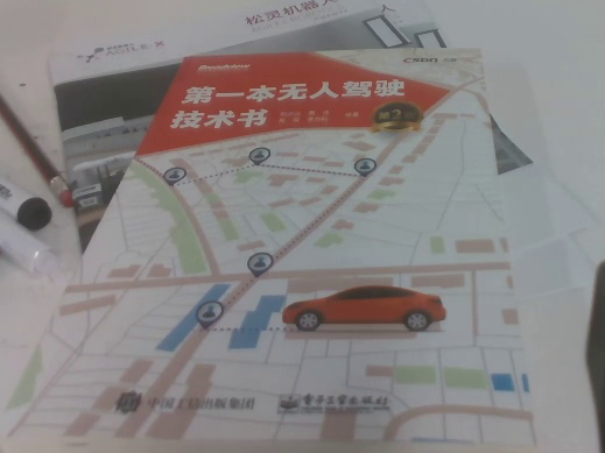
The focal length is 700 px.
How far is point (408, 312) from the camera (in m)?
0.268
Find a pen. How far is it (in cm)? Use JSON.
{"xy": [58, 185], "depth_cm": 36.8}
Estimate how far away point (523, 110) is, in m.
0.389
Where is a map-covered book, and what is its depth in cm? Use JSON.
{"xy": [296, 275], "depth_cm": 28.7}
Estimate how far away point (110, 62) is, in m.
0.469
